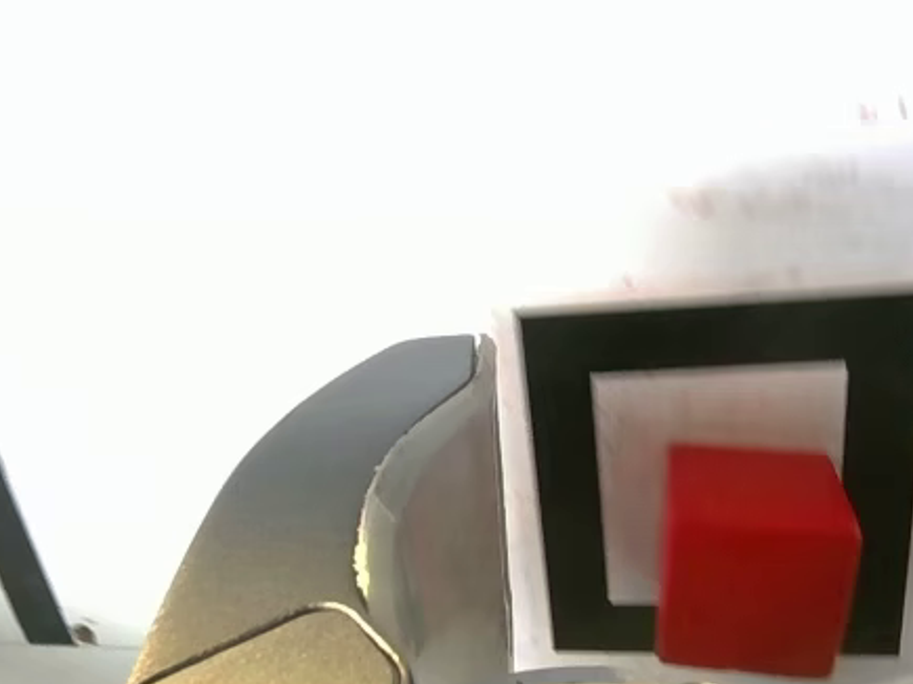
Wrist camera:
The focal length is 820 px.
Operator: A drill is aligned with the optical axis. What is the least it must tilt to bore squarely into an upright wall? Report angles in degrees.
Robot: 67°.
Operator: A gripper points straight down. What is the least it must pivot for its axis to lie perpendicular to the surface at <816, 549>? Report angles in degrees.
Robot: 3°.
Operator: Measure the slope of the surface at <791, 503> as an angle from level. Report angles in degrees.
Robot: 89°.
